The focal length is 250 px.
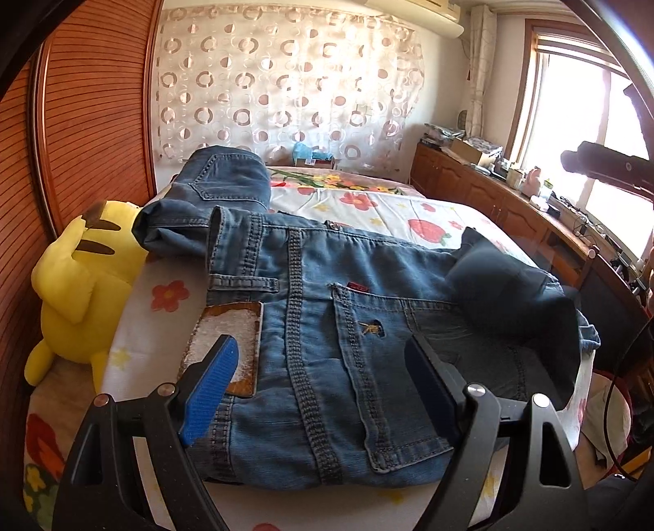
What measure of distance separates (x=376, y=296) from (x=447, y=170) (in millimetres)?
1851

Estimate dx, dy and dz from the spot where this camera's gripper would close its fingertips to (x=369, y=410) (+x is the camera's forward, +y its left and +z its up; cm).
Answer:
(0.2, -2.9, -4.4)

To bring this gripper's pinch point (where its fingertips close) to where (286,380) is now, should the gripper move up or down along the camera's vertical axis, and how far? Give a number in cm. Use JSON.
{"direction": "down", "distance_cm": 2.7}

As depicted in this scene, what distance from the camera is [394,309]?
204 millimetres

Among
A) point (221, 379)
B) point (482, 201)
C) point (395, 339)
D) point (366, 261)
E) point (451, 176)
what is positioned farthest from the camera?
point (451, 176)

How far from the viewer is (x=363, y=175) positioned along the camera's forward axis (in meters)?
1.979

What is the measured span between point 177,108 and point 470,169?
6.959ft

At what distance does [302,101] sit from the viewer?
1544 mm

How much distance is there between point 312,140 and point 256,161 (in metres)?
1.650

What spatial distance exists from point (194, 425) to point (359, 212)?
1.193 feet

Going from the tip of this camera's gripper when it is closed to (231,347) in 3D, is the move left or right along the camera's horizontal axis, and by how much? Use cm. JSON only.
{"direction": "left", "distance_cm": 3.9}

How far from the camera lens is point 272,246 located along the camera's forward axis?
0.202 metres

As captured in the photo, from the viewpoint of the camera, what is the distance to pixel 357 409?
13.2cm

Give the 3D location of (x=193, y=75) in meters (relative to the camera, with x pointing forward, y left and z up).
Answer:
(1.203, 0.908, 1.428)

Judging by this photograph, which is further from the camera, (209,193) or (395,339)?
(209,193)

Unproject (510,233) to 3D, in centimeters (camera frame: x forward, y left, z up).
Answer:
(114.8, -108.6, 24.8)

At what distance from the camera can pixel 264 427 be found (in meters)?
0.114

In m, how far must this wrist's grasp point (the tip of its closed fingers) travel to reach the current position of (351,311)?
0.065

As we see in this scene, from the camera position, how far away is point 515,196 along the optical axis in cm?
108.3

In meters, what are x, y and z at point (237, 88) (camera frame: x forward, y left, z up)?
(1.365, 0.597, 1.341)

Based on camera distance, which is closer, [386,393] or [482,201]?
[386,393]

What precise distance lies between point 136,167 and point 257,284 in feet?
3.374

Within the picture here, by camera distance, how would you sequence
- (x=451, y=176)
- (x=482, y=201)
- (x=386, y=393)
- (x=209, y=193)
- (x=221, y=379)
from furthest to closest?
(x=451, y=176) > (x=482, y=201) > (x=209, y=193) > (x=386, y=393) > (x=221, y=379)

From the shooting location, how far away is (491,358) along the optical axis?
0.170m

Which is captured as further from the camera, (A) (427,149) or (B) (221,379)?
(A) (427,149)

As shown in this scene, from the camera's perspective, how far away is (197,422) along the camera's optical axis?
2.55 inches

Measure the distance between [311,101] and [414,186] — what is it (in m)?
1.129
